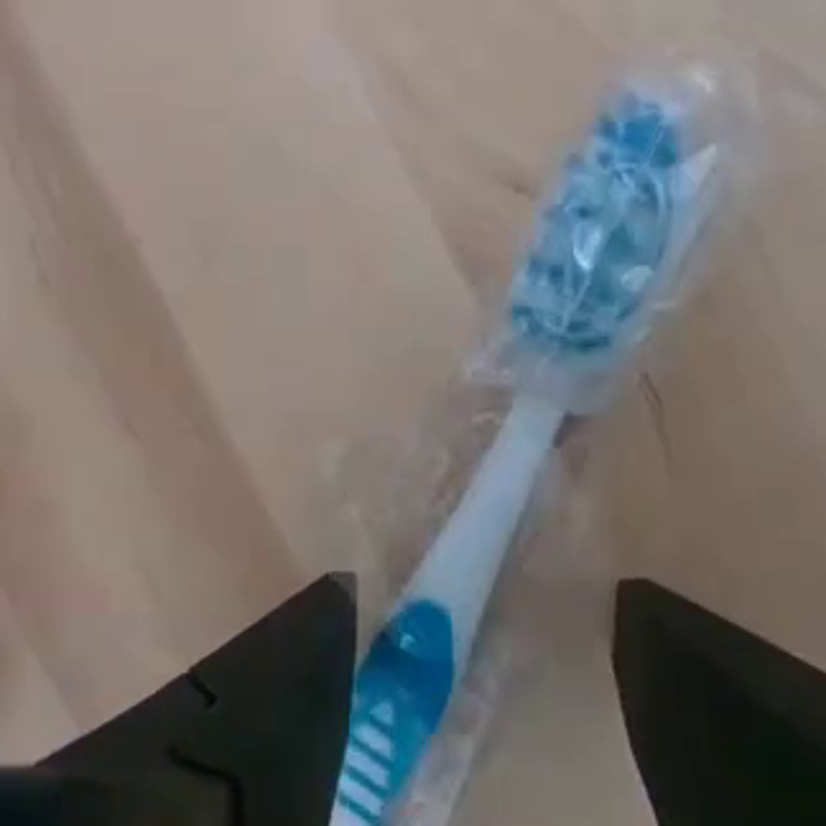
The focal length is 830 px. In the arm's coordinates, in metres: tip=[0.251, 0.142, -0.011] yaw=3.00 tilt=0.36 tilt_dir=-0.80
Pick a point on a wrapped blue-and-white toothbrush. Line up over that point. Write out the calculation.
Wrapped blue-and-white toothbrush: at (508, 472)
Where the gripper would land: (505, 599)
Gap right in the picture ≈ 0.000 m
Gap up in the picture ≈ 0.017 m
Picture right, in the arm's axes = (cos(yaw), sin(yaw)) = (cos(3.00), sin(3.00)) = (-0.990, 0.141)
Picture up, in the arm's axes = (-sin(yaw), cos(yaw)) = (-0.141, -0.990)
Move = gap right × picture right + gap up × picture up = 0.000 × (-0.990, 0.141) + 0.017 × (-0.141, -0.990) = (-0.002, -0.017) m
Goal = tip + move = (0.251, 0.142) + (-0.002, -0.017) = (0.249, 0.125) m
Length of the move = √((-0.002)² + (-0.017)²) = 0.017 m
Lined up already (within 0.02 m)? 0.017 < 0.02, so yes
